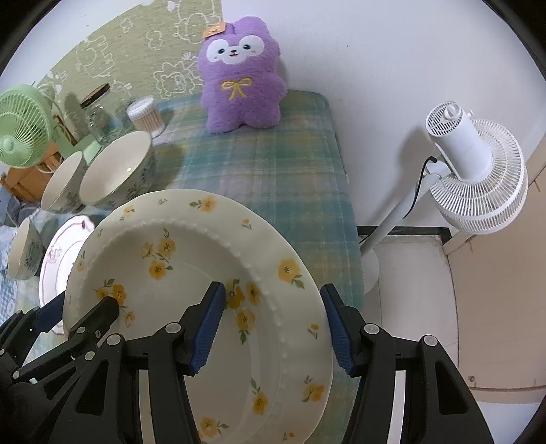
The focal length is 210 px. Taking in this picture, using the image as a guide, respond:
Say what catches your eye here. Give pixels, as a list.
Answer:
- white floor fan [474, 171]

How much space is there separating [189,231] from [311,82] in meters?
0.406

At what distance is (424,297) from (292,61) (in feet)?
3.618

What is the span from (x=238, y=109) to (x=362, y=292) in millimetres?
285

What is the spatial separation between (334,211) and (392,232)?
915mm

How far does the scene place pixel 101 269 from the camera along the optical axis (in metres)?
0.119

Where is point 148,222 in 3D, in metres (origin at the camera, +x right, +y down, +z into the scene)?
(-0.082, -0.008, 0.124)

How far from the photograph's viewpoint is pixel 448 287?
814 millimetres

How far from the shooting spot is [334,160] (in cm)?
26.0

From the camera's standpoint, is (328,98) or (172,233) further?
(328,98)

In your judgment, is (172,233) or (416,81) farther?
(416,81)

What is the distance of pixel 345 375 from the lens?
149 mm

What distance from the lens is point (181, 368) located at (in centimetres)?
6.1

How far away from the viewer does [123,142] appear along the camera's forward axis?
0.743 ft

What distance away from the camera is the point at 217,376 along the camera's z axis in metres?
0.106

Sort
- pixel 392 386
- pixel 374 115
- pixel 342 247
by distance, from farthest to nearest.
pixel 374 115 → pixel 342 247 → pixel 392 386

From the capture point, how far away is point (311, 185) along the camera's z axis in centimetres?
24.2

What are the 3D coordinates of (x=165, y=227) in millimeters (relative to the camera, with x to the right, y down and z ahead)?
(-68, -4, 124)
